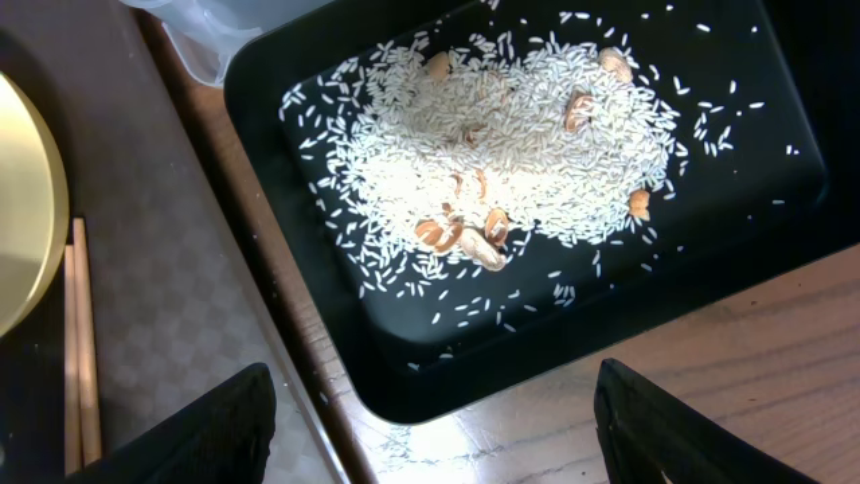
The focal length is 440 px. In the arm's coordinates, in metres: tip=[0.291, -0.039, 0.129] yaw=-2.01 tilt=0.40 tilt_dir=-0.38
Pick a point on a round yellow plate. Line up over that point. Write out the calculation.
Round yellow plate: pixel (34, 192)
Spot straight below the gripper: (433, 299)
Gap right in the picture ~ -0.212 m
Gap up in the picture ~ 0.055 m
Picture right, in the arm's axes = (cos(yaw), sin(yaw)) = (cos(-2.01), sin(-2.01)) = (-0.425, -0.905)
Picture up, in the arm's axes = (-sin(yaw), cos(yaw)) = (0.905, -0.425)
Move = gap right * picture right + gap up * picture up = -0.212 * (-0.425, -0.905) + 0.055 * (0.905, -0.425) = (0.140, 0.168) m
Target = tip + move = (0.291, -0.039) + (0.140, 0.168) = (0.431, 0.129) m
Length of the move = sqrt(0.140**2 + 0.168**2) = 0.219 m
Lined up before the move (within 0.02 m)? 0.219 >= 0.02, so no
